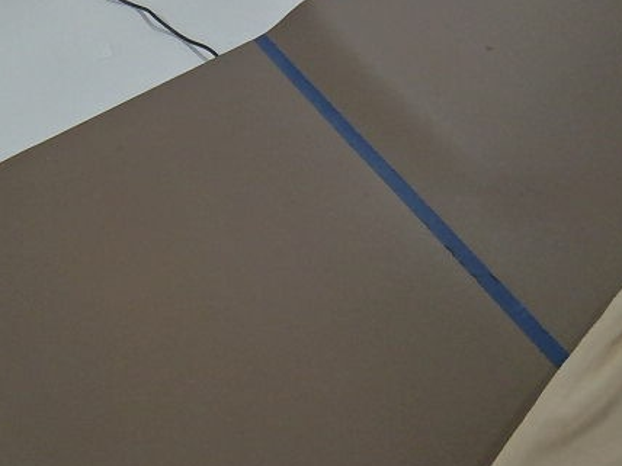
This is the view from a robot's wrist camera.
[request] Depth of the spot at pixel (22,275) from the viewer (millimeters)? A rough figure will do. Write numbers in words.
[reply] four hundred seven millimetres
[request] Depth of the spot at pixel (512,22) from the viewer (millimeters)? A rough figure will do. Write numbers in words.
[reply] four hundred ninety-six millimetres
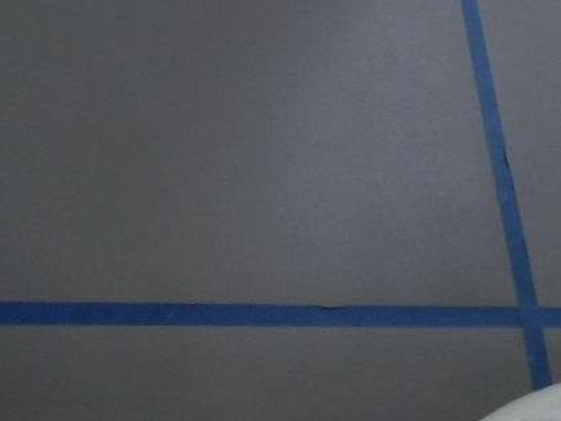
[request] Depth of the spot at pixel (502,349) from the viewer (millimeters)? A rough figure will do. Write numbers in words.
[reply] two hundred eighty-four millimetres
[request] Depth of the spot at pixel (54,279) from the viewer (millimeters)? A rough figure will do. Write numbers in words.
[reply] two hundred sixty-nine millimetres
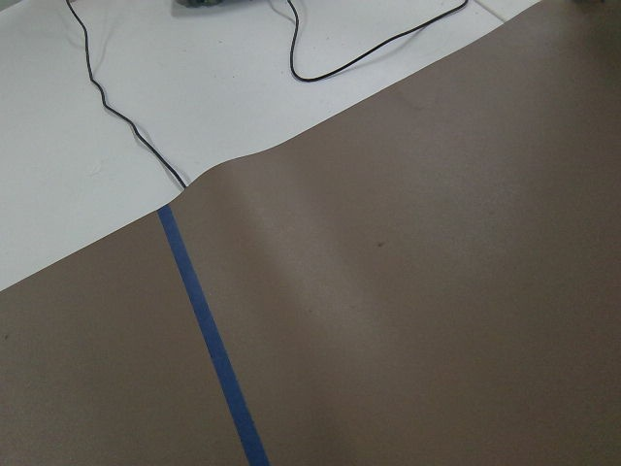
[request] Depth of the spot at pixel (605,179) from the viewer (millimeters)? A rough figure will do. Write numbers in words.
[reply] two hundred seventy-six millimetres
[request] Depth of the spot at pixel (79,109) from the viewer (millimeters)? A rough figure will do. Write numbers in words.
[reply] five hundred ninety-four millimetres
